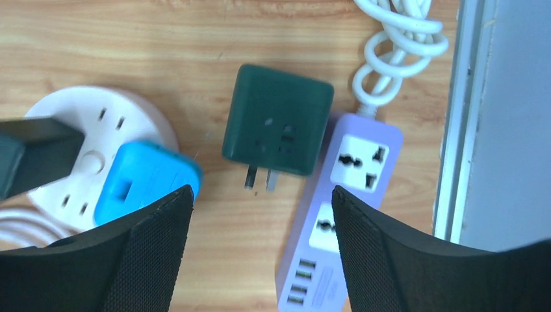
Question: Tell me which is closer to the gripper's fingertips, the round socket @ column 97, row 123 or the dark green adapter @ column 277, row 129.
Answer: the dark green adapter

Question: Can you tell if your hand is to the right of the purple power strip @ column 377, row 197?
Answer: no

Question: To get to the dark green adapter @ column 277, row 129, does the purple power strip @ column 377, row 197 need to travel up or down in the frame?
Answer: up

